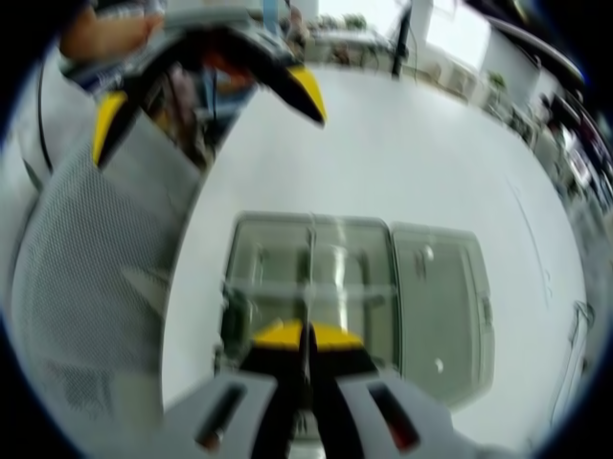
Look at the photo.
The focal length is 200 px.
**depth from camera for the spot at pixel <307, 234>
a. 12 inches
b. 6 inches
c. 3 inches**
b

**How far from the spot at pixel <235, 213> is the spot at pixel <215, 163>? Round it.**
4 inches

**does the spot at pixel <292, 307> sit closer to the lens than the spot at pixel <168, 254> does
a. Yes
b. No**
a

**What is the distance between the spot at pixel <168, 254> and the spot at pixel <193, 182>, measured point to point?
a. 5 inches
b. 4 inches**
b

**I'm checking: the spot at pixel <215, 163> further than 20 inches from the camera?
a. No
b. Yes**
a

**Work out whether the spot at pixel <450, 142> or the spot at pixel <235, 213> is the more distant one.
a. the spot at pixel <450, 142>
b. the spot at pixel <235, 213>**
a

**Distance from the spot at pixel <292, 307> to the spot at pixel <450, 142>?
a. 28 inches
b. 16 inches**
b

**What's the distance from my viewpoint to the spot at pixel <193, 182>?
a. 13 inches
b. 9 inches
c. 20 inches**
b

